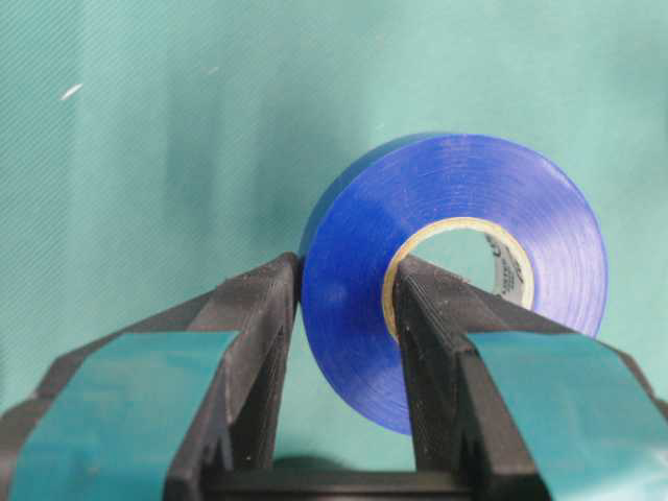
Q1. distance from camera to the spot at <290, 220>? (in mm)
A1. 225 millimetres

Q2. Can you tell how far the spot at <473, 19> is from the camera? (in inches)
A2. 8.8 inches

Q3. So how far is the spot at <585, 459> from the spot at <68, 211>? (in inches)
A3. 7.1 inches

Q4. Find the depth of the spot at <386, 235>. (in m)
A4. 0.142 metres

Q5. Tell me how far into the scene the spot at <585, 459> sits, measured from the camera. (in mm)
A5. 66 millimetres

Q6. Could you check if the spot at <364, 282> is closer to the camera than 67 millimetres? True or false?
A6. False

